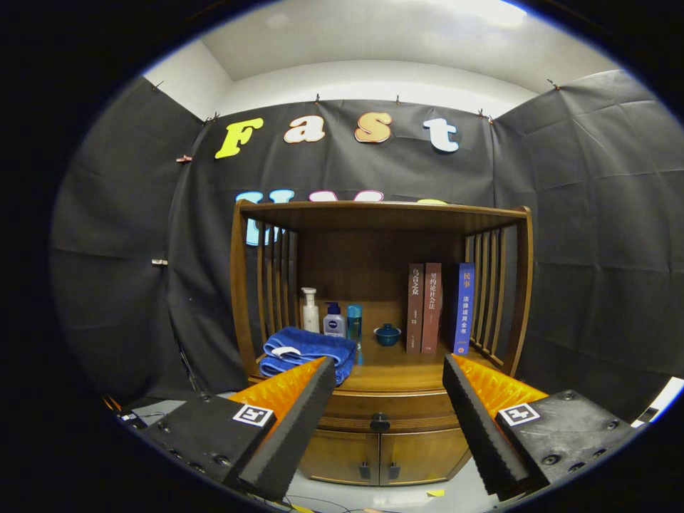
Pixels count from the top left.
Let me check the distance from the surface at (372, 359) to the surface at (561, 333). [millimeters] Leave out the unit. 768
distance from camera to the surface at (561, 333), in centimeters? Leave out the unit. 55.0
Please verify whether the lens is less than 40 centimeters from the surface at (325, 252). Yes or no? No.
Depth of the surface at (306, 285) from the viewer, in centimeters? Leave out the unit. 75.1
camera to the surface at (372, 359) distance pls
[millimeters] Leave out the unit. 510
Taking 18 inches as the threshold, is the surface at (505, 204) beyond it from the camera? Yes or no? Yes.
